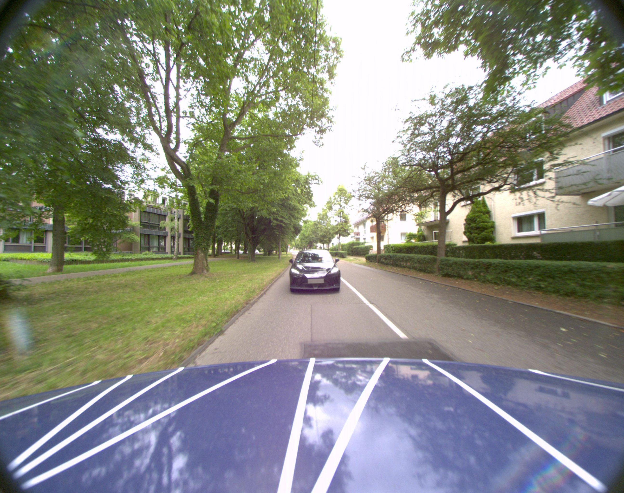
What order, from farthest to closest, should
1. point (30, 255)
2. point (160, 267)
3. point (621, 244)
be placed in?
point (30, 255) → point (160, 267) → point (621, 244)

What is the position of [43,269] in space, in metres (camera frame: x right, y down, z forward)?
(-19.21, 1.46, 15.61)

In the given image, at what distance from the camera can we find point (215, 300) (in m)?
6.88

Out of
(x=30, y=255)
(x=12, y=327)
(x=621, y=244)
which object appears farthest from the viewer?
(x=30, y=255)

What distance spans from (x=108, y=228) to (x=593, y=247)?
18.2 metres

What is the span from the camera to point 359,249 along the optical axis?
1390 inches

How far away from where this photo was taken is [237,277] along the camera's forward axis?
39.1 ft

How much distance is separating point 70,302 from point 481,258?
18334 millimetres

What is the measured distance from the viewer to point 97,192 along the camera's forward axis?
798cm

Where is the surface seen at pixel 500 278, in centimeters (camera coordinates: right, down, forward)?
(658, 103, 768)

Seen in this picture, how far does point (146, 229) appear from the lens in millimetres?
30567

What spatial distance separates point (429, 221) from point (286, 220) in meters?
14.5

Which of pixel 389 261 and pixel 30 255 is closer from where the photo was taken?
pixel 389 261

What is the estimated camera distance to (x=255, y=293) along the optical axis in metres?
8.14

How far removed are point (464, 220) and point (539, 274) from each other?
13.3 meters

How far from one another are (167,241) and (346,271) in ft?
102

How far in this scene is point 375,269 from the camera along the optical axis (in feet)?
53.8

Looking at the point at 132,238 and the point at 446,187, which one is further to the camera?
the point at 132,238

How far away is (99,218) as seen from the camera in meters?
7.99

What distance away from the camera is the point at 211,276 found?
1187 centimetres

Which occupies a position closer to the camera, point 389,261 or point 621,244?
point 621,244

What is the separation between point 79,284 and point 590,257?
69.6 feet

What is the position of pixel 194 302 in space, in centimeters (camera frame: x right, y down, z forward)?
(-361, 162, 664)
